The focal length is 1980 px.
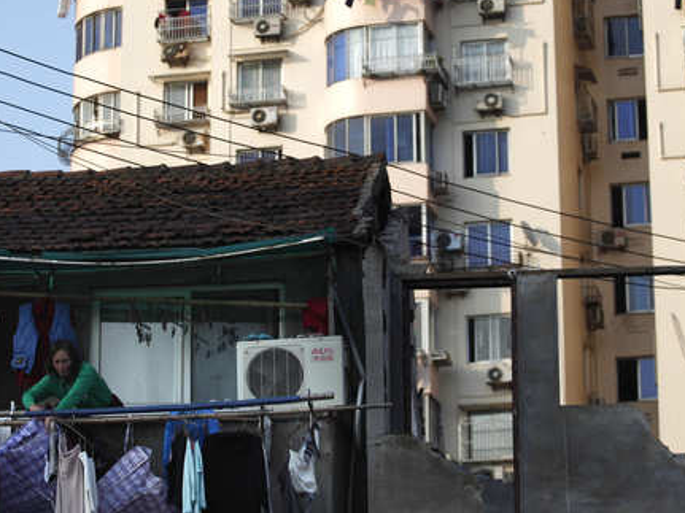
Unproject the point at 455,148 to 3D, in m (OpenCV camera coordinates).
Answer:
(2.95, -2.83, 51.71)

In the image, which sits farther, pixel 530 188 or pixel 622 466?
pixel 530 188

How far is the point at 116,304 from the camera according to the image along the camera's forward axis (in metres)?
22.2

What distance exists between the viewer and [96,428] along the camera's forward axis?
20421 millimetres

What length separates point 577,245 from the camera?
168ft

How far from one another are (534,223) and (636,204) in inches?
194

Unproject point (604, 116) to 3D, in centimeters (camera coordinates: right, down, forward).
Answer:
(728, -389, 5499)

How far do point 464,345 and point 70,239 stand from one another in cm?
2835

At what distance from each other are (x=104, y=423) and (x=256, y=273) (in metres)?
2.74

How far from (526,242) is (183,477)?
31.2 meters

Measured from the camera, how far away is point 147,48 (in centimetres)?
5525

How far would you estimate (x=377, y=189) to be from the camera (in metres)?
23.6

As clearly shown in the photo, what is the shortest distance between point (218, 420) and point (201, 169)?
17.8ft

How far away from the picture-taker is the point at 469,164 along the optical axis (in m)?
51.5

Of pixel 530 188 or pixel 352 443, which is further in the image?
pixel 530 188

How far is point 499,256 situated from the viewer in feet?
163

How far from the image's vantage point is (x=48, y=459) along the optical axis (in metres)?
19.9

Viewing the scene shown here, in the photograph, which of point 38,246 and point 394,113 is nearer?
point 38,246

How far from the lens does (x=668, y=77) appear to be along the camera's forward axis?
5003 cm

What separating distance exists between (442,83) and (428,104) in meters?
0.88

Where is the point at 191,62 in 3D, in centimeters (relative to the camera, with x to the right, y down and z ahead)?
(-420, -540, 5490)
